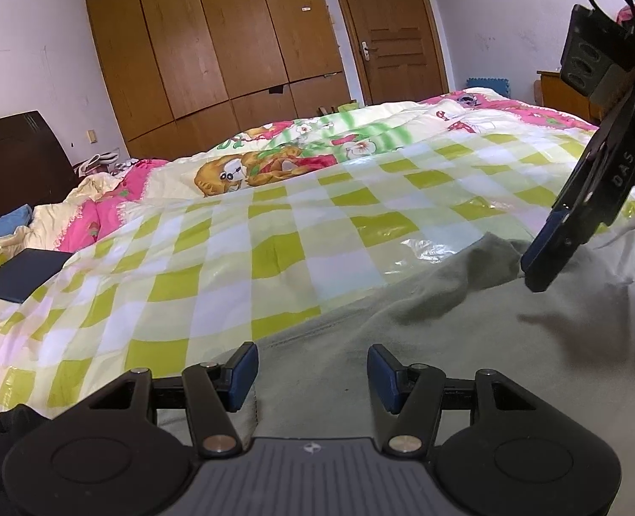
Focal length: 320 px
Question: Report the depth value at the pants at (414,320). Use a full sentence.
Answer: Looking through the camera, the pants at (414,320) are about 17.6 centimetres away.

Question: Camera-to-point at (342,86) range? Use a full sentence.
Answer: By my estimate, the point at (342,86) is 207.5 centimetres from the camera.

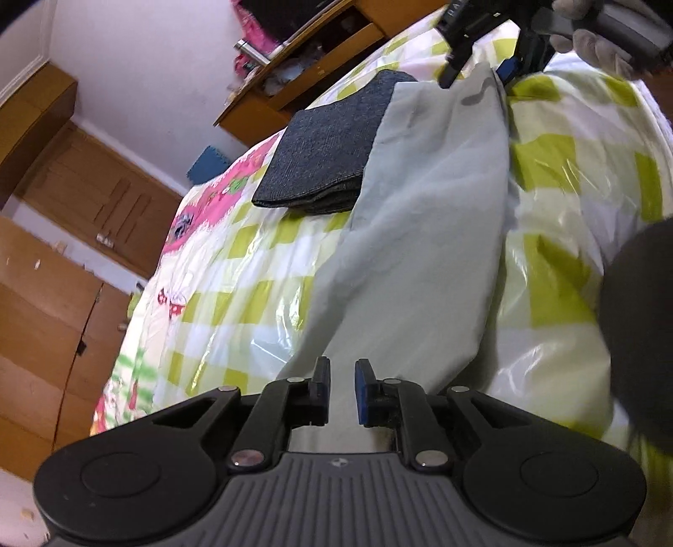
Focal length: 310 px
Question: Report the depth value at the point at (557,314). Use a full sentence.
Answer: Looking through the camera, the point at (557,314) is about 13.3 centimetres away.

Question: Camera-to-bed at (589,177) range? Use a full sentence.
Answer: By my estimate, the bed at (589,177) is 14.6 centimetres from the camera.

